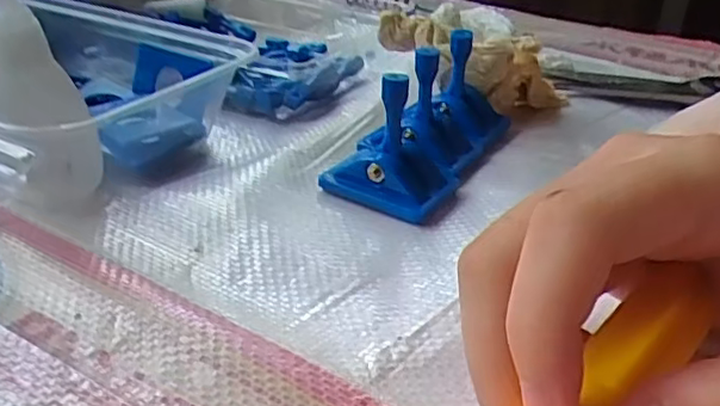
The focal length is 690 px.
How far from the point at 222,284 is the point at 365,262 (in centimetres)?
4.5

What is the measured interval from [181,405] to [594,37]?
1.335ft

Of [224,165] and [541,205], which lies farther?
[224,165]

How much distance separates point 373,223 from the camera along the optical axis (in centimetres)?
24.1

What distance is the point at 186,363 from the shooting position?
17.1 cm

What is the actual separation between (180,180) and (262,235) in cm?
5.1

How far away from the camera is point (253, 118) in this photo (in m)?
0.32

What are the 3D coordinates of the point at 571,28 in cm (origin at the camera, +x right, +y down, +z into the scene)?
(15.0, -12.4, 48.9)

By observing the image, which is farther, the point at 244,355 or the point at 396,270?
the point at 396,270

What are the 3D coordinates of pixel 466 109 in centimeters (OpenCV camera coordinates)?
(4.7, -4.1, 30.6)

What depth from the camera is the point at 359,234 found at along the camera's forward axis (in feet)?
0.76

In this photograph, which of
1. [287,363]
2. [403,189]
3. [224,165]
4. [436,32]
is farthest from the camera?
[436,32]

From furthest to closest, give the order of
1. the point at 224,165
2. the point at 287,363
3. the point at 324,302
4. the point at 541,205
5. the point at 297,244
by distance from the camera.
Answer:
the point at 224,165 > the point at 297,244 > the point at 324,302 > the point at 287,363 > the point at 541,205

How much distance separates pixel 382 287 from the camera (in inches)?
8.24

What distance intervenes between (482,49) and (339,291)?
0.504ft

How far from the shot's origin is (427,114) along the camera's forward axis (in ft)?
0.92

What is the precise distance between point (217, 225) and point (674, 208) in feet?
0.49

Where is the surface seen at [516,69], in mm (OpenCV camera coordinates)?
(73, -62, 320)

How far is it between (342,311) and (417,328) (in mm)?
22

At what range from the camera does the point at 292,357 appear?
0.572ft

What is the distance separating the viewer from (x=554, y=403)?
0.12 metres

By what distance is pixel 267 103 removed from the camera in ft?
1.04

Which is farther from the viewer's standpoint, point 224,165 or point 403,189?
point 224,165
